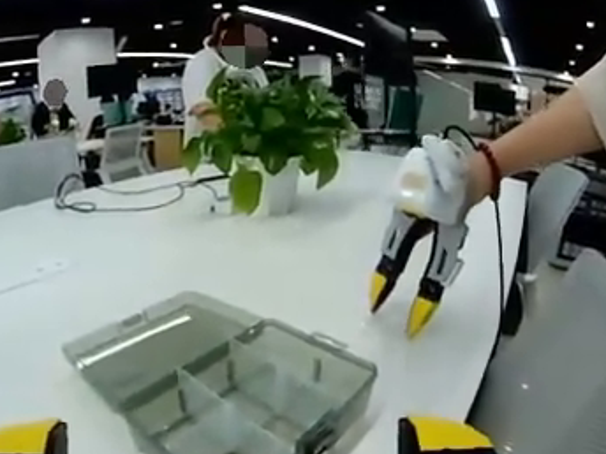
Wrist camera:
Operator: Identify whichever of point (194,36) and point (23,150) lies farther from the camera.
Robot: point (194,36)
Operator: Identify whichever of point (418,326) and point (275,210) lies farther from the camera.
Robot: point (275,210)
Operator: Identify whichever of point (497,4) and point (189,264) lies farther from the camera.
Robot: point (497,4)
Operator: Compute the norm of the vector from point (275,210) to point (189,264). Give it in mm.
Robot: 288 millimeters
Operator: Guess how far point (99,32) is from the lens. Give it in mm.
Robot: 4585 millimeters
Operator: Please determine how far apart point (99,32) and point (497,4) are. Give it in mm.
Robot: 5930 millimeters
